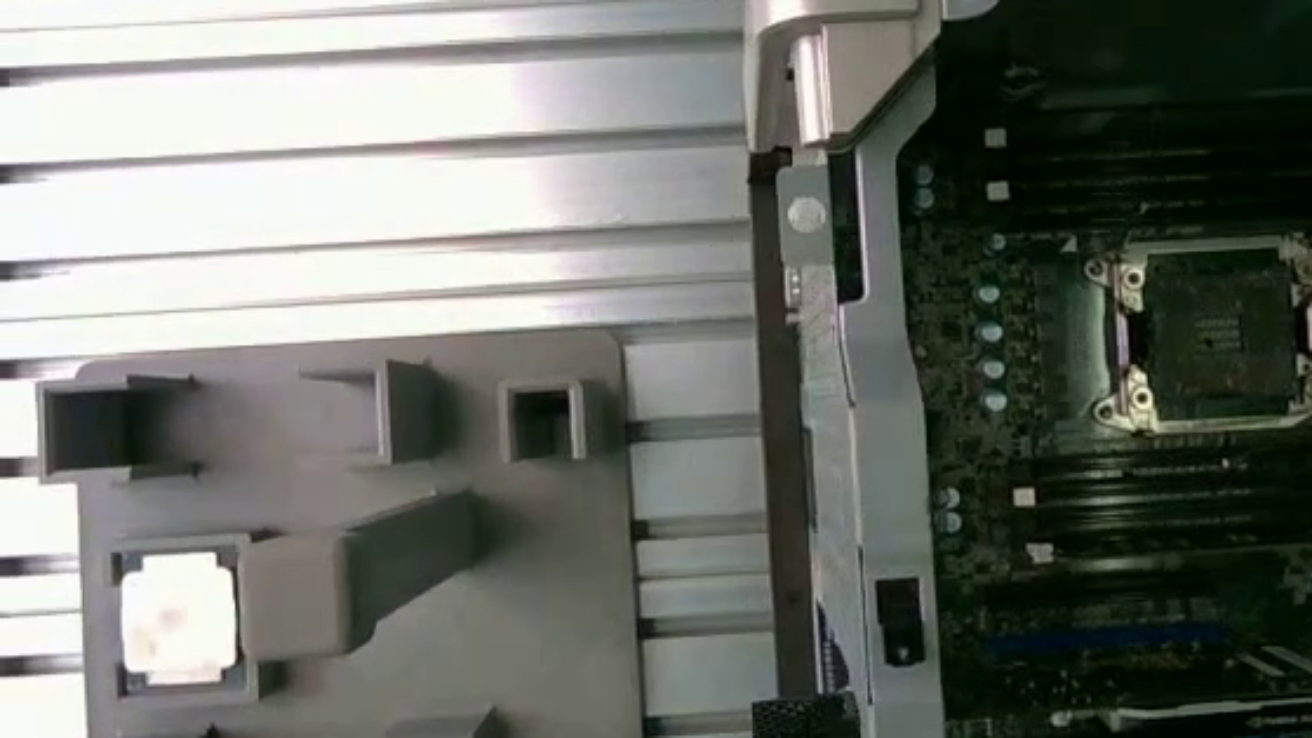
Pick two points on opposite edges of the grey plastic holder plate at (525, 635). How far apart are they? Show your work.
Actual size ≈ 21.7 cm
Edges: (87, 621), (634, 592)
Size in the image = √((634 − 87)² + (621 − 592)²) = 548 px
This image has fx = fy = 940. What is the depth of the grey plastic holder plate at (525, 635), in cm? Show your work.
Distance = focal length × actual size / size in the image = 940 × 21.7 / 548 = 37.2 cm
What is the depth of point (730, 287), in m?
0.382
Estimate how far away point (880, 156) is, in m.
0.228
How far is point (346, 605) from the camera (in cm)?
23.3
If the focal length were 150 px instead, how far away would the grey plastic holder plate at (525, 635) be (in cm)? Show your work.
Distance = focal length × actual size / size in the image = 150 × 21.7 / 548 = 5.9 cm
